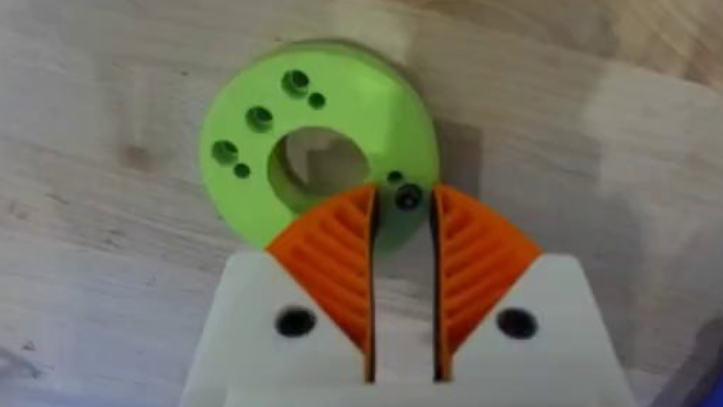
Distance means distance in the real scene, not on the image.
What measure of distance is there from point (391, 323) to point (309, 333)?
121 mm

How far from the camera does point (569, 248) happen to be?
0.23m

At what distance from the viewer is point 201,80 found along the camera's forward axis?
0.668ft

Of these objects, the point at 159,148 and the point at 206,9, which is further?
the point at 159,148

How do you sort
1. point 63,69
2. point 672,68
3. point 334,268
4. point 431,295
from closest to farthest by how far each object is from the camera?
point 334,268 → point 672,68 → point 63,69 → point 431,295

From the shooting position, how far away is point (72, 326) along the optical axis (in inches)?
10.68

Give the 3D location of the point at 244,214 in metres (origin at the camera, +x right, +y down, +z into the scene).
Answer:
(-0.048, 0.004, 0.218)

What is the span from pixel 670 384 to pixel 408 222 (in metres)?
0.17

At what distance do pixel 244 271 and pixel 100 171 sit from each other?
10.6cm

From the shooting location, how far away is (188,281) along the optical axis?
251 mm

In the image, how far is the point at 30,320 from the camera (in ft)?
0.89

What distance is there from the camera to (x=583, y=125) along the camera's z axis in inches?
7.80

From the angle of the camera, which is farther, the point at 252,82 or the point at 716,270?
the point at 716,270

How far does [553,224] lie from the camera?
220 mm

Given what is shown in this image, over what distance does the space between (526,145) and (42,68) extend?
19.0 cm

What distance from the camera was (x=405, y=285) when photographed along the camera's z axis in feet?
0.79

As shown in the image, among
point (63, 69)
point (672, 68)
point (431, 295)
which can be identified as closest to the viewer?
point (672, 68)

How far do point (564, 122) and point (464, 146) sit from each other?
0.04m

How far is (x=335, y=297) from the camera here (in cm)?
15.3

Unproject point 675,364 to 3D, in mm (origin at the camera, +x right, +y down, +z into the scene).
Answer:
(154, 79, 250)

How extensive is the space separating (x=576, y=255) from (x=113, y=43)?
20.6 centimetres

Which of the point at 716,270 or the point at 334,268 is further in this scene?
the point at 716,270

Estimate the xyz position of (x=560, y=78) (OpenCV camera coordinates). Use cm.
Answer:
(7.4, -4.7, 19.1)
